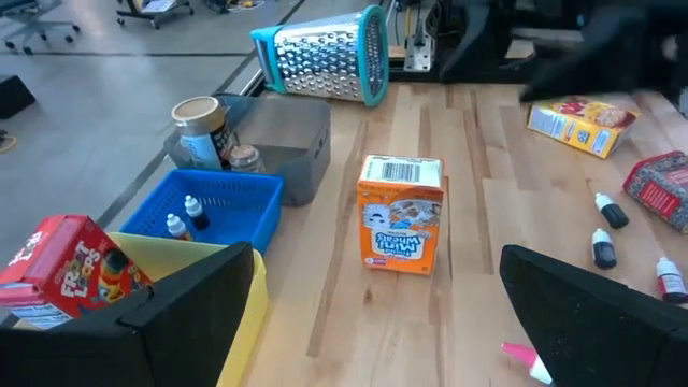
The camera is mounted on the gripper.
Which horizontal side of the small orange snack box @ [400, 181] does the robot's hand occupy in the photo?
left
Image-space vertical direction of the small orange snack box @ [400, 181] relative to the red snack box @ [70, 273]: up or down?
up
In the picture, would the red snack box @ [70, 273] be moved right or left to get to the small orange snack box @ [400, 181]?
right
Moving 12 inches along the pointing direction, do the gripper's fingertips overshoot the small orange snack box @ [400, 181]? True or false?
true
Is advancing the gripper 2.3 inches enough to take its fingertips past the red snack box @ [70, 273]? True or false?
false
